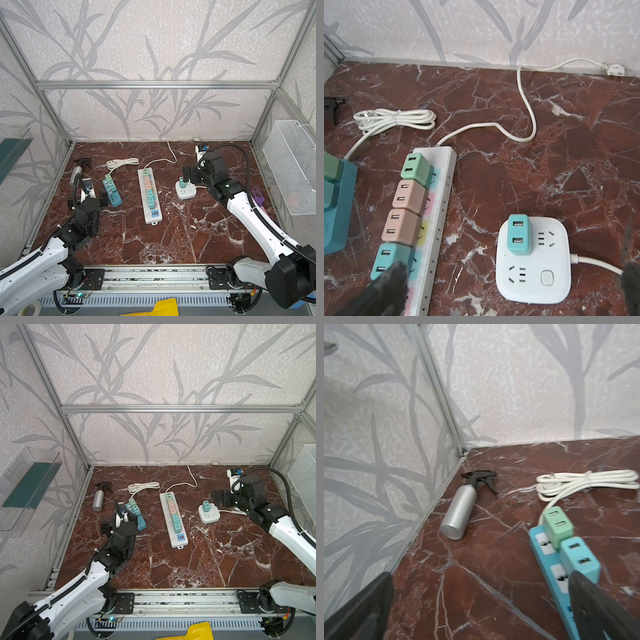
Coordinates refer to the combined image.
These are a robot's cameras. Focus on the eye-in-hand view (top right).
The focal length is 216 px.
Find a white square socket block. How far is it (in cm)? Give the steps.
Pixel: (531, 290)
Endpoints: (496, 260), (570, 260)
Size in the image = 570 − 496 = 74 px
Actual size ≈ 9.9 cm
Depth = focal length × actual size ÷ size in the image = 216 × 9.9 ÷ 74 = 28.9 cm
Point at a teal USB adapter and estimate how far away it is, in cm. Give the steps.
Pixel: (519, 234)
Endpoints: (507, 234), (531, 234)
Size in the image = 531 − 507 = 24 px
Actual size ≈ 2.9 cm
Depth = focal length × actual size ÷ size in the image = 216 × 2.9 ÷ 24 = 26.1 cm
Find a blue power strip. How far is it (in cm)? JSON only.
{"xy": [343, 208], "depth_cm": 39.0}
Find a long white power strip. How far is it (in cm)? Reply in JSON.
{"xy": [442, 195], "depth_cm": 35.5}
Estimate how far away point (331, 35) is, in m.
0.651
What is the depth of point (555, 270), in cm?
27.8
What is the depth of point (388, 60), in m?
0.630
